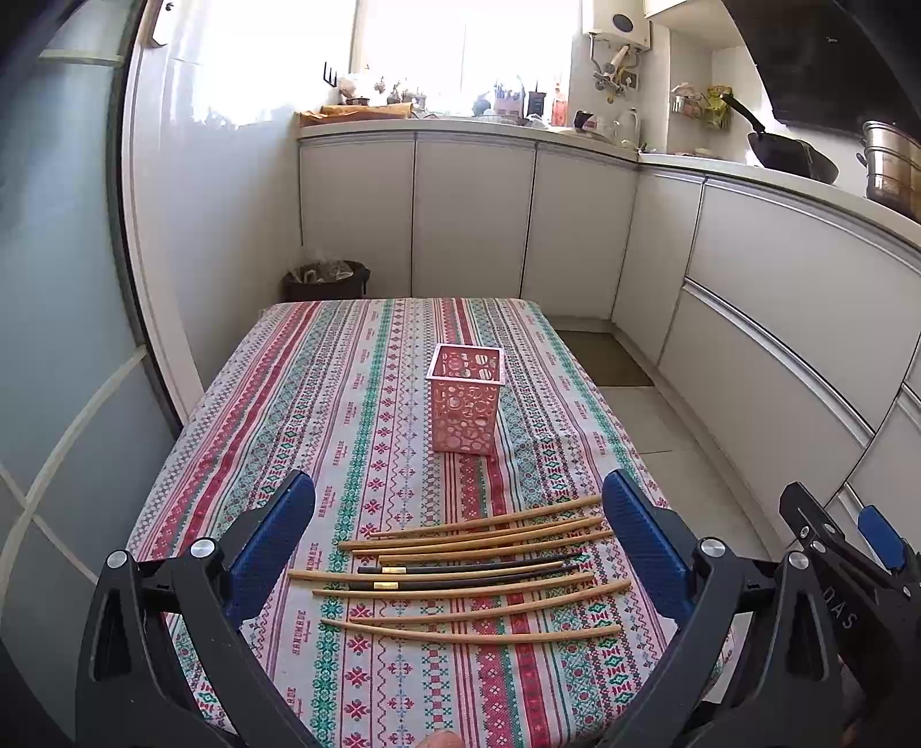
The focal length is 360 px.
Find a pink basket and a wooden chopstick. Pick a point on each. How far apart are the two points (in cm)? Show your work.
Pink basket: pixel (468, 419), depth ≈ 36.3 cm
Wooden chopstick: pixel (621, 585), depth ≈ 24.6 cm
Gap in the image plane ≈ 19.0 cm
Depth gap = 36.3 - 24.6 = 11.7 cm
Total distance = √(gap in the image plane² + depth gap²) = √(19.0² + 11.7²) = 22.3 cm
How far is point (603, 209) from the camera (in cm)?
109.9
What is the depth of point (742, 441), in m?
0.644
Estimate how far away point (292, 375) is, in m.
0.488
